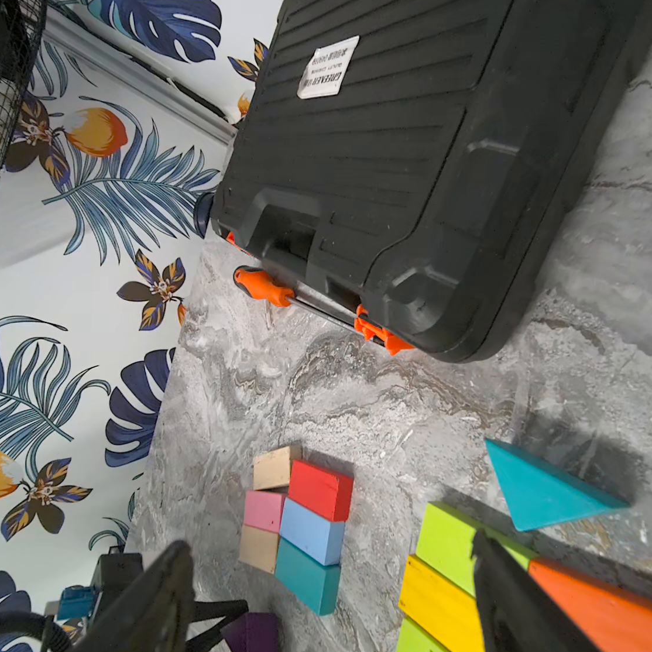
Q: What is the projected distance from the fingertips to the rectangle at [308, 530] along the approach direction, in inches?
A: ~5.8 in
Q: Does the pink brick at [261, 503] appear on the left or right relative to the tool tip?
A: left
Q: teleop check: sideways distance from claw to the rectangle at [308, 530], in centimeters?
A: left by 2.3 cm
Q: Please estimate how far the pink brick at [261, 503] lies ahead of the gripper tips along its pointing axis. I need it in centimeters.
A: ~19.4 cm
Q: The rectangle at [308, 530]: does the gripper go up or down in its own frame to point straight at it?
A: down
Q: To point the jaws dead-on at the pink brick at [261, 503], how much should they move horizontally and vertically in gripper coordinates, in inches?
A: left by 2.7 in, down by 7.8 in
